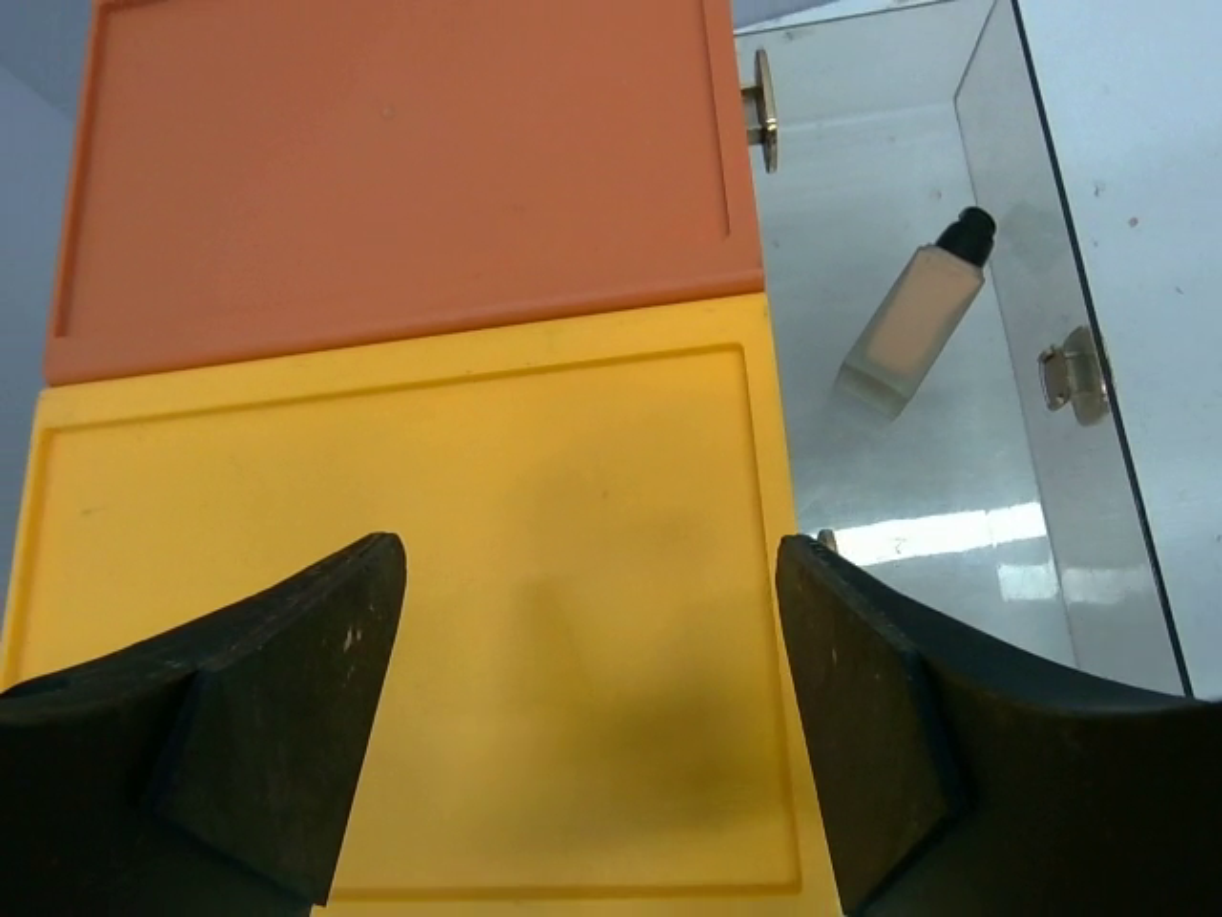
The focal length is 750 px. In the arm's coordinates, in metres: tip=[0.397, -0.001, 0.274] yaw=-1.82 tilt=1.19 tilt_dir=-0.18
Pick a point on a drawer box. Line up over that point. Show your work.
Drawer box: at (554, 574)
Going straight down, the gripper lands at: (626, 584)
Offset right in the picture ≈ -0.020 m
Offset up in the picture ≈ 0.004 m
Picture right, in the arm's axes = (cos(yaw), sin(yaw)) = (cos(-1.82), sin(-1.82)) = (-0.247, -0.969)
Picture up, in the arm's axes = (-sin(yaw), cos(yaw)) = (0.969, -0.247)
Move = offset right × picture right + offset up × picture up = -0.020 × (-0.247, -0.969) + 0.004 × (0.969, -0.247) = (0.009, 0.018) m
Goal = tip + move = (0.397, -0.001) + (0.009, 0.018) = (0.406, 0.017) m
Length of the move = √(0.009² + 0.018²) = 0.02012 m
Lined up before the move (within 0.02 m)? 0.02012 ≥ 0.02, so no
